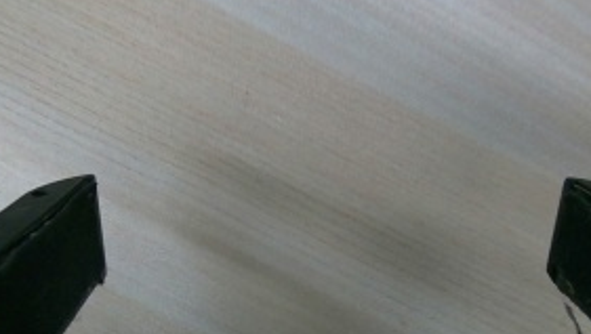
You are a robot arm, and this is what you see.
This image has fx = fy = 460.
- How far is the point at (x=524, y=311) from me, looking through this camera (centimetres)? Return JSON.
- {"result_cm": 12.9}
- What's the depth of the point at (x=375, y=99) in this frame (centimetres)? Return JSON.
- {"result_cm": 12.4}
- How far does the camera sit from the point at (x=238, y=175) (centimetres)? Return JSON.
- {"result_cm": 12.4}
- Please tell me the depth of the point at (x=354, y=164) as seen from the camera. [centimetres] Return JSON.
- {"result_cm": 12.5}
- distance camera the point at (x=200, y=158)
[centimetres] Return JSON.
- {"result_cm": 12.4}
